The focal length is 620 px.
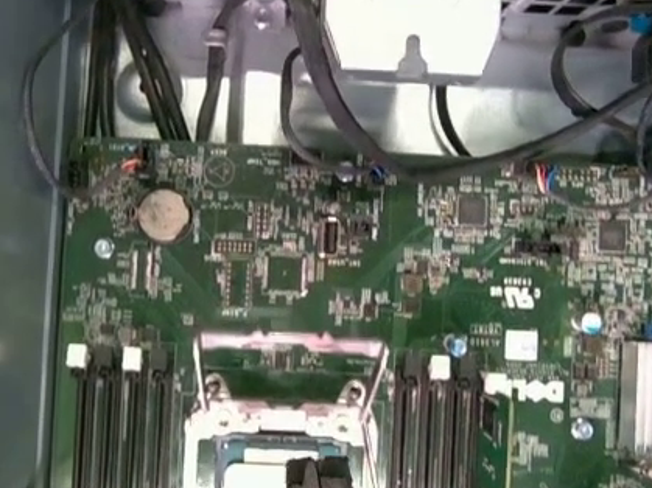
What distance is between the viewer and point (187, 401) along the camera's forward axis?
24.2 centimetres

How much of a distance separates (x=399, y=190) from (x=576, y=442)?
0.408 feet

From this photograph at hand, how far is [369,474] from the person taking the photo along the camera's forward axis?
0.248 metres

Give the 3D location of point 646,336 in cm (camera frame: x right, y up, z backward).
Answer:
(12.7, -3.7, -25.5)

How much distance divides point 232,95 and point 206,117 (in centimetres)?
1.5

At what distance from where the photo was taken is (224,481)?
23.7cm

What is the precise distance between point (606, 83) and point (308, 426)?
0.634ft

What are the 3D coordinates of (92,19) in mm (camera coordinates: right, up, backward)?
(-99, 95, -251)

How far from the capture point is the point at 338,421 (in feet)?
0.796

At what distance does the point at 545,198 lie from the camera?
256 mm

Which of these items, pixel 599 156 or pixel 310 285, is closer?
pixel 310 285

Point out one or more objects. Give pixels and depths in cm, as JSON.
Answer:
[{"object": "coin battery", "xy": [162, 212], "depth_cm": 23.6}, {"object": "cpu", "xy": [251, 476], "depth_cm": 23.7}]

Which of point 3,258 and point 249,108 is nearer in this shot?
point 3,258

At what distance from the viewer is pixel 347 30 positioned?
167 mm

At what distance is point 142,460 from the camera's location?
239 mm

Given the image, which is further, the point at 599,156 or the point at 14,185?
the point at 599,156

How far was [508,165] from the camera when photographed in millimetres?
255

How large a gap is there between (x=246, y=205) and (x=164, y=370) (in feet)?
0.233
